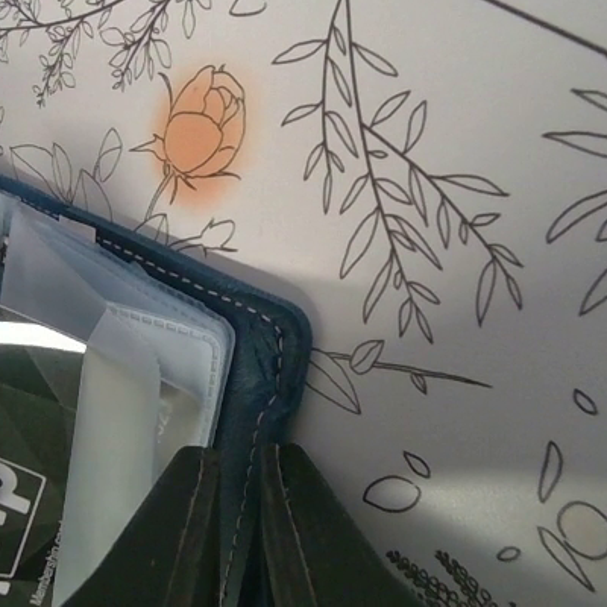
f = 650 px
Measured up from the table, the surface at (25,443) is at 0.020 m.
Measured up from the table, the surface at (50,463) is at 0.017 m.
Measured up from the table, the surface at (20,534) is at 0.020 m.
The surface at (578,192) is 0.000 m above the table.
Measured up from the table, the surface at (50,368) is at 0.018 m.
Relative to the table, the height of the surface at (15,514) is 0.021 m.
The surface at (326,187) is 0.000 m above the table.
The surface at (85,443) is 0.015 m above the table.
